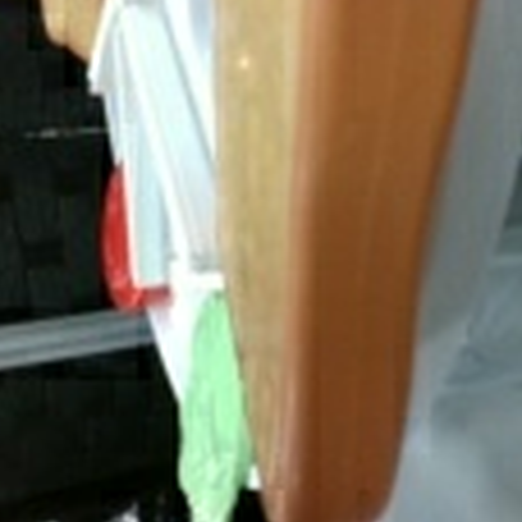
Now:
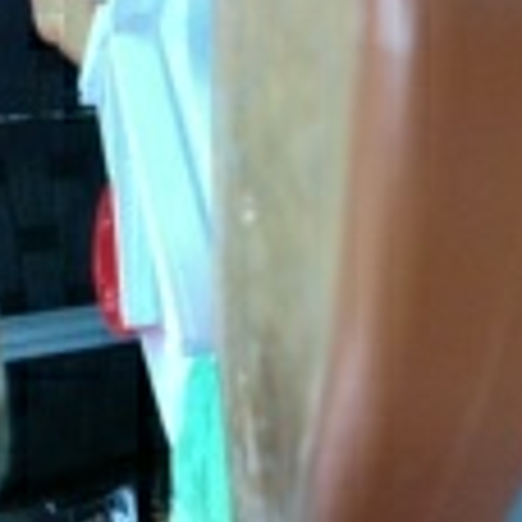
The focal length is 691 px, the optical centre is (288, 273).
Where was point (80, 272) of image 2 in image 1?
[84, 286]
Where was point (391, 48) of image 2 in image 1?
out of view
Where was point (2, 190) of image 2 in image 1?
[8, 206]
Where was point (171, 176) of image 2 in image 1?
[178, 122]
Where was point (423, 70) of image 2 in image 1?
out of view
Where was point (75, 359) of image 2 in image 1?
[80, 373]
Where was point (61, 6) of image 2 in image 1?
[71, 8]
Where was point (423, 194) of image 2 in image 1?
out of view
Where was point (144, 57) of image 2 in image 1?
[151, 26]
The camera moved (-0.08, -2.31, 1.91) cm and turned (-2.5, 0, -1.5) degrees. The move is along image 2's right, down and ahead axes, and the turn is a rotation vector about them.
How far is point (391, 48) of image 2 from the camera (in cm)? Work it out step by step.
Same point in image 1: out of view, so can't triangulate
Depth ≈ 2.7 cm
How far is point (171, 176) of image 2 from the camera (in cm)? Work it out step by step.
Same point in image 1: (178, 122)
Lens distortion: small
With the camera's turn undone = (178, 122) rotated by (2.5, 0, 1.5) degrees = (181, 87)
Shift in y = 87 − 176 = -89 px
Pixels from centre = 87 − 273 = -186 px
Depth = (focal length × move down − pixels from centre × move ahead) / shift = (691 × (-2.31) − (-186) × 1.91) / (-89) = (-1596.21 − (-355.26)) / (-89) = -1240.95 / (-89) = 13.9 cm
